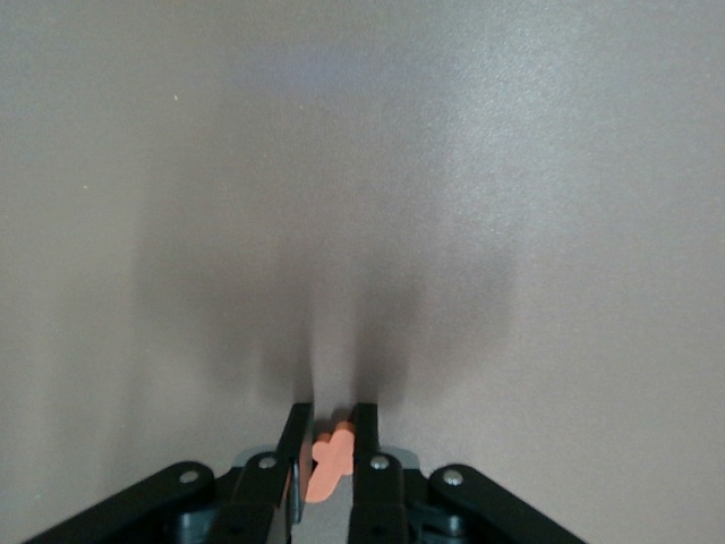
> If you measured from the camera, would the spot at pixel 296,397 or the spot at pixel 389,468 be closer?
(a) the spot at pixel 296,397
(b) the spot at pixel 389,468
b
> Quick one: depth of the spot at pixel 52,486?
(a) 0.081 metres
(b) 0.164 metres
b
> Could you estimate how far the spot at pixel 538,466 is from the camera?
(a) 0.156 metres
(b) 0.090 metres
a
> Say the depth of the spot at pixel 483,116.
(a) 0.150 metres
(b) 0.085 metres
a
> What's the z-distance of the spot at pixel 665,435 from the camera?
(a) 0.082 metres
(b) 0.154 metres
b
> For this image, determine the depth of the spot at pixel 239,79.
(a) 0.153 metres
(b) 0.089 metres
a
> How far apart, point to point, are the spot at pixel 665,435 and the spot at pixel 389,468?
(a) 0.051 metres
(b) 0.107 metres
b
